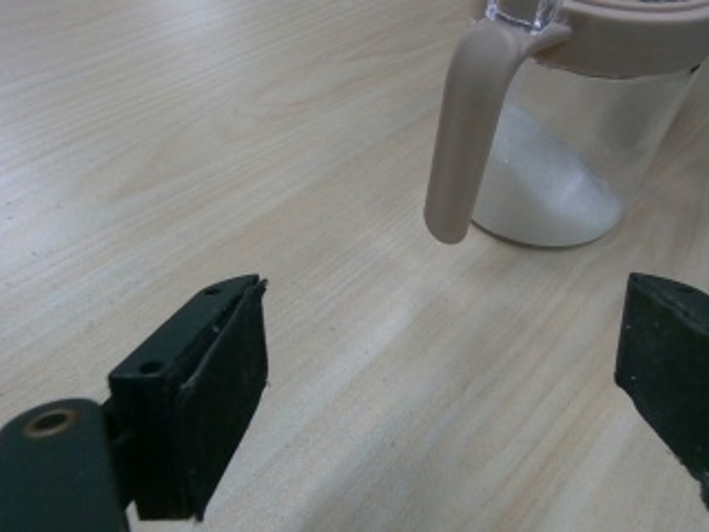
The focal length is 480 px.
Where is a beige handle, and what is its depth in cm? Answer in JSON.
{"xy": [497, 45], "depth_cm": 12.3}
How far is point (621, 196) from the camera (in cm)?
19.1
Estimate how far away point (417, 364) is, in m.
0.160
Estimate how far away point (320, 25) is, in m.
0.324
